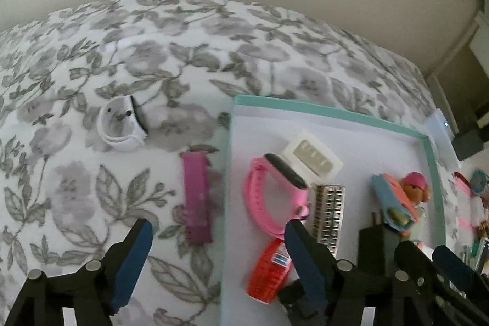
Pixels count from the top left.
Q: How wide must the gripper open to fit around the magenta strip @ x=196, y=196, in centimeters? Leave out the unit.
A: 2.0
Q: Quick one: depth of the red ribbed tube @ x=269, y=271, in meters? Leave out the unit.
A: 0.149
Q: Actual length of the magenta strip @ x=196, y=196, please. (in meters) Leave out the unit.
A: 0.082
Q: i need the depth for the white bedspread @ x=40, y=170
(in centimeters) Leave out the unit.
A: 18.6
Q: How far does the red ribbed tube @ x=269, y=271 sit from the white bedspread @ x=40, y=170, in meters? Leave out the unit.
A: 0.252
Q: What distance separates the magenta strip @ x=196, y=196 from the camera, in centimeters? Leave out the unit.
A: 18.1
